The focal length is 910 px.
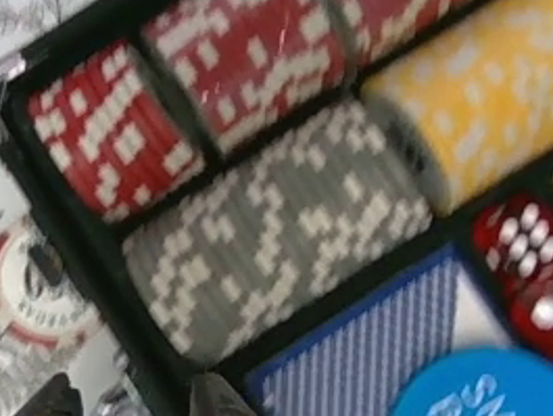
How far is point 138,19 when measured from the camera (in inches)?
9.43

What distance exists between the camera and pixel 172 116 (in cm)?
23.3

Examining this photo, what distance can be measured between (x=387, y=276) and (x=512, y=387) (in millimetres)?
41

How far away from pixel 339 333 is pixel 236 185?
0.156ft

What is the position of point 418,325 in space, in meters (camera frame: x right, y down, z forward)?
(0.036, 0.031, 0.240)

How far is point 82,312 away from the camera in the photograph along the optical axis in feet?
0.840

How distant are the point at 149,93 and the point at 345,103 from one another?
0.050 meters

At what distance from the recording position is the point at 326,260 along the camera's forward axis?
0.224 m

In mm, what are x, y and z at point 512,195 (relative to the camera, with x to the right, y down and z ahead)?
(60, -3, 249)

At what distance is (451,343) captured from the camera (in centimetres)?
24.1

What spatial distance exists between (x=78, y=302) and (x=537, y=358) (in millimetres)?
124

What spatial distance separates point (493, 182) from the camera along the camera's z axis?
249mm

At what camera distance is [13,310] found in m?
0.254

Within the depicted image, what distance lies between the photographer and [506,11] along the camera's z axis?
237 millimetres

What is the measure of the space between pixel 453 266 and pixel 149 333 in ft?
0.266

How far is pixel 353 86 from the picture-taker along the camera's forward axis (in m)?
0.243

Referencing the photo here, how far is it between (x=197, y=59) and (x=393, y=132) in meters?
0.054

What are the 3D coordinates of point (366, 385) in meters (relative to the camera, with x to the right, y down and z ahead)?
(0.022, 0.046, 0.237)
